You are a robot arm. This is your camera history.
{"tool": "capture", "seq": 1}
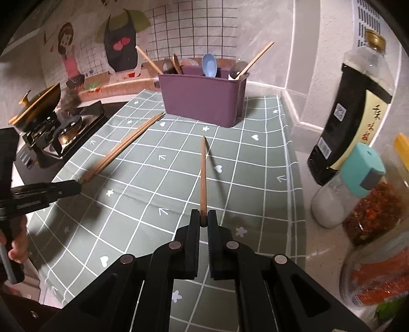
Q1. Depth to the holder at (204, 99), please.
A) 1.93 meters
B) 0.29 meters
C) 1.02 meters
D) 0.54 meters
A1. B)

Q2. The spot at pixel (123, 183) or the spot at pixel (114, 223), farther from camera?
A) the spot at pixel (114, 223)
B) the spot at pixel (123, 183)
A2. B)

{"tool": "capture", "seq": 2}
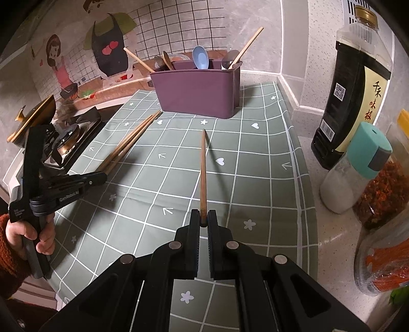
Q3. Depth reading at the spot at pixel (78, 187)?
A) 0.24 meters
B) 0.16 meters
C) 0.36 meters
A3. B)

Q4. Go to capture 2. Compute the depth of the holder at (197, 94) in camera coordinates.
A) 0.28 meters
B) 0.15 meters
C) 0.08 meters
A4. A)

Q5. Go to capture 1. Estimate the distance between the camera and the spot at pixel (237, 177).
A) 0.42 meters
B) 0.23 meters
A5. B)

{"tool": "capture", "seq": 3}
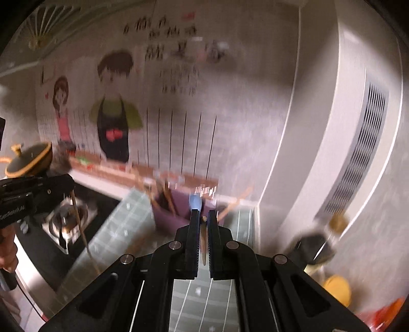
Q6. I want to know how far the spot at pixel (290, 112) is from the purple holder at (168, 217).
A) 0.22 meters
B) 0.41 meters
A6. B)

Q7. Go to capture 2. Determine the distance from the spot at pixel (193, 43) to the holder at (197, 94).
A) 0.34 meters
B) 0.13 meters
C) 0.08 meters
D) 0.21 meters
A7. D)

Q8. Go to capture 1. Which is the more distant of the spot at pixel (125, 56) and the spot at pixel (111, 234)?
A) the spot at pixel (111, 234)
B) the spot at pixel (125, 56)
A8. B)

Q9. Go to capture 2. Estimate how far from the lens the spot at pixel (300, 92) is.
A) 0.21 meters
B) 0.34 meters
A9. A)

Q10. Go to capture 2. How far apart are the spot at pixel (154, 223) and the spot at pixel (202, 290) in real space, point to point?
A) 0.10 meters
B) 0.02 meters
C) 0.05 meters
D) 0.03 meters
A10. A)

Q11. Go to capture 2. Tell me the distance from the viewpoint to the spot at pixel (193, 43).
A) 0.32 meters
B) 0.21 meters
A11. A)

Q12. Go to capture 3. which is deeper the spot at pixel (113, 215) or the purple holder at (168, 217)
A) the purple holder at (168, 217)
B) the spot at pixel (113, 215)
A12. B)

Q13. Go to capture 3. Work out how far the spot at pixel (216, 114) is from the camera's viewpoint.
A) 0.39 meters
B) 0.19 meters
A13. A)

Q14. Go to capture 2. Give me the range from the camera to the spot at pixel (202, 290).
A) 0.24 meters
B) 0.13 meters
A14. B)

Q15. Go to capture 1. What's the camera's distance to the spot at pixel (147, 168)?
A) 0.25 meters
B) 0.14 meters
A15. A)

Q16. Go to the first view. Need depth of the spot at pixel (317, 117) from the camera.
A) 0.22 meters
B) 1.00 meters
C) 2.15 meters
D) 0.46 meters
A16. A)

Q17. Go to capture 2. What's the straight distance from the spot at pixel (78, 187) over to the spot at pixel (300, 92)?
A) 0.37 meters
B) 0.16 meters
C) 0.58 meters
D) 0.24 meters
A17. A)

